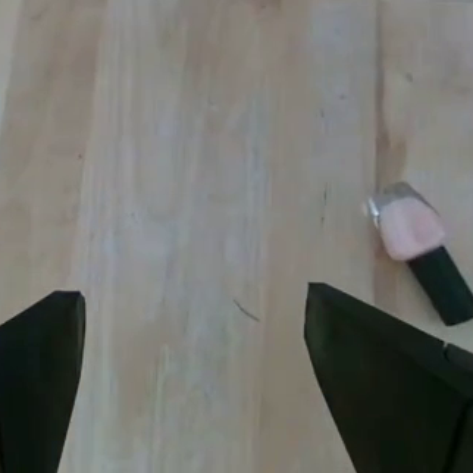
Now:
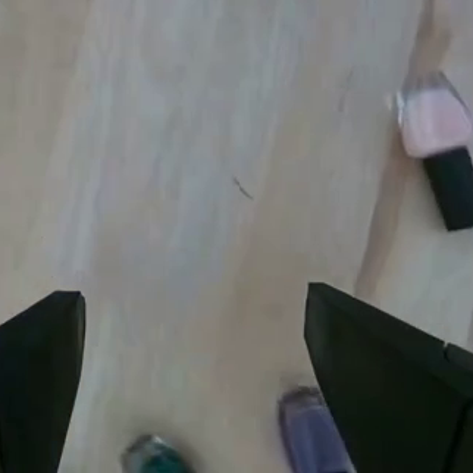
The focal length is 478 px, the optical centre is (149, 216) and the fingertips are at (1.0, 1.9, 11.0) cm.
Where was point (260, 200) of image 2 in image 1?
[264, 319]
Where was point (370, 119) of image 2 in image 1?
[350, 228]
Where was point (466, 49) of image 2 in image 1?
[422, 155]
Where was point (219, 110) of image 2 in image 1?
[212, 240]
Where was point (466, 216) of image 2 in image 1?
[459, 311]
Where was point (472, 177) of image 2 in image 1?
[455, 273]
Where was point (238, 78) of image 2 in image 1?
[224, 208]
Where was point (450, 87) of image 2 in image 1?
[416, 194]
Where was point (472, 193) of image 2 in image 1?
[459, 288]
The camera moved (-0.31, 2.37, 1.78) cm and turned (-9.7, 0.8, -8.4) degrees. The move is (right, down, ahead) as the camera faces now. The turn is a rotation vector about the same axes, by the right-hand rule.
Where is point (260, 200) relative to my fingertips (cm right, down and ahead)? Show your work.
In image 1: (264, 319)
Lens distortion: small
Corrected for the turn = (264, 319) rotated by (9.7, -0.8, 8.4) degrees = (244, 251)
Disparity in y = 251 - 200 = 51 px
Pixels from centre = 251 - 216 = 35 px
Depth = (focal length * move down - pixels from centre * move ahead) / disparity = (478 * 2.37 - 35 * 1.78) / 51 = (1132.86 - 62.3) / 51 = 1070.56 / 51 = 21.0 cm
Right of the camera = (x - centre x) * depth / focal length = (260 - 149) * 21.0 / 478 = 4.9 cm
Down from the camera = (y - centre y) * depth / focal length = (200 - 216) * 21.0 / 478 = -0.7 cm
From the fingertips = (right, down, depth) - fingertips = (4.9, -0.7, 21.0) - (1.0, 1.9, 11.0) = (3.9, -2.6, 10.0) cm
Would closing now pinch that exact spot? no
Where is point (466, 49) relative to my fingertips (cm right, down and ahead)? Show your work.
In image 1: (422, 155)
Lens distortion: small
Corrected for the turn = (422, 155) rotated by (9.7, -0.8, 8.4) degrees = (433, 113)
Disparity in y = 113 - 49 = 64 px
Pixels from centre = 113 - 216 = -103 px
Depth = (focal length * move down - pixels from centre * move ahead) / disparity = (478 * 2.37 - (-103) * 1.78) / 64 = (1132.86 - (-183.34)) / 64 = 1316.2 / 64 = 20.6 cm
Right of the camera: about 13.9 cm
Down from the camera: about -7.3 cm
From the fingertips = (right, down, depth) - fingertips = (13.9, -7.3, 20.6) - (1.0, 1.9, 11.0) = (12.9, -9.2, 9.6) cm
Would closing now pinch that exact spot? no
